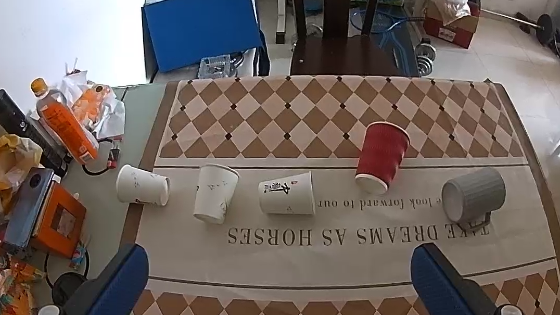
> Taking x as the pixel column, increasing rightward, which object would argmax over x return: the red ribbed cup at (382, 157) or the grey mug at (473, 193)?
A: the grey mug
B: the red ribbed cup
A: the grey mug
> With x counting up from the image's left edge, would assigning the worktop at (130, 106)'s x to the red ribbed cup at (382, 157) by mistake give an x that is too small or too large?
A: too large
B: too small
B: too small
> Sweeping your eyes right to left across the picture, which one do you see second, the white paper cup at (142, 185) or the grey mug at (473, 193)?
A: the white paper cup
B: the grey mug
A: the white paper cup
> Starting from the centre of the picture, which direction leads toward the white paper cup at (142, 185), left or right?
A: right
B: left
B: left
